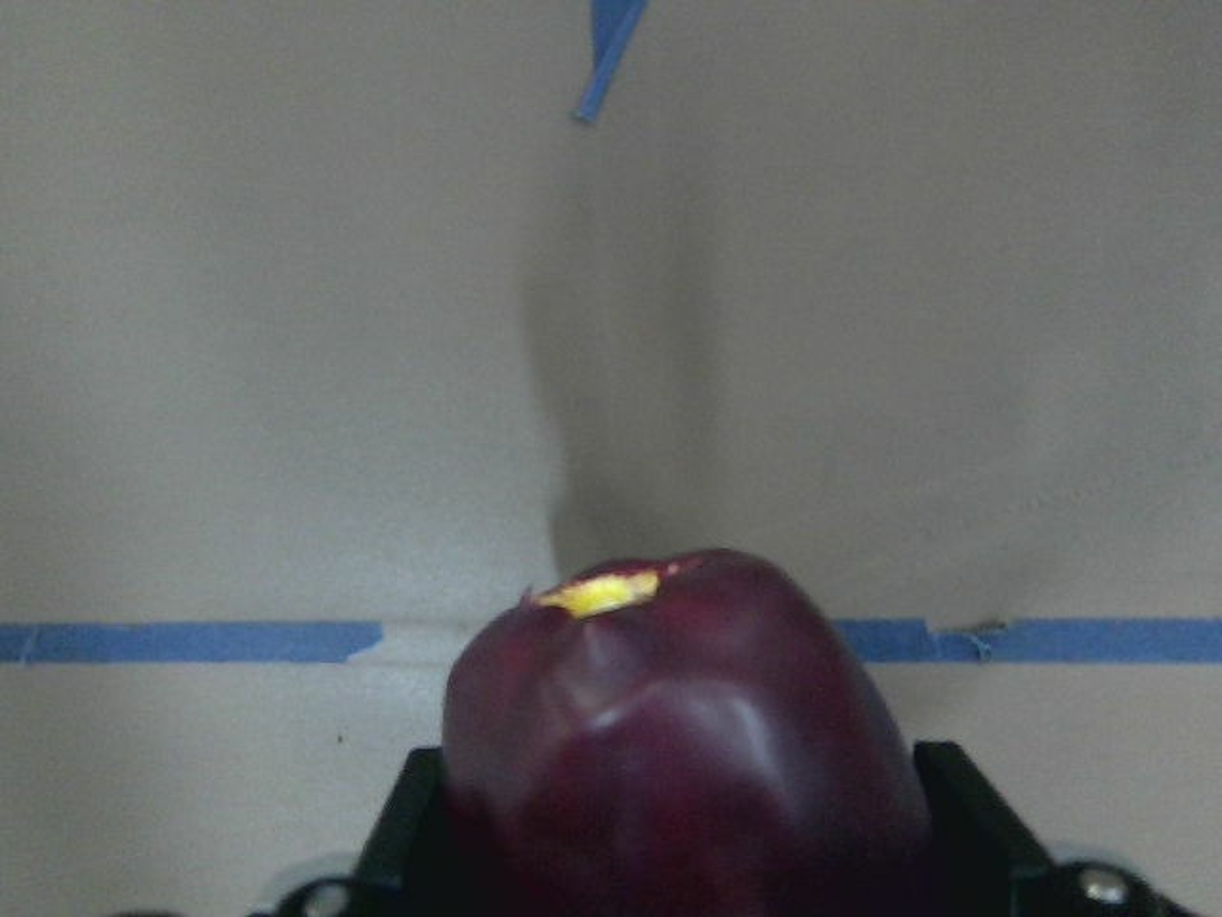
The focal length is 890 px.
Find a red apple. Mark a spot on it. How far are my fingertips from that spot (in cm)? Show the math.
Where the fingertips would meet: pixel (680, 778), depth ≈ 16.0 cm
Red apple: pixel (673, 744), depth ≈ 12.5 cm
Ahead = object depth - fingertip depth = 12.5 - 16.0 = -3.5 cm
Right of the fingertips ≈ -0.4 cm
Down from the fingertips ≈ -1.7 cm
Straight-line distance = sqrt(ahead^2 + right^2 + down^2) = sqrt((-3.5)^2 + (-0.4)^2 + (-1.7)^2) = 3.9 cm
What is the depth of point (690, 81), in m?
0.145
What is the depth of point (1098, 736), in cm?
17.7
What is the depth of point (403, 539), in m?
0.178
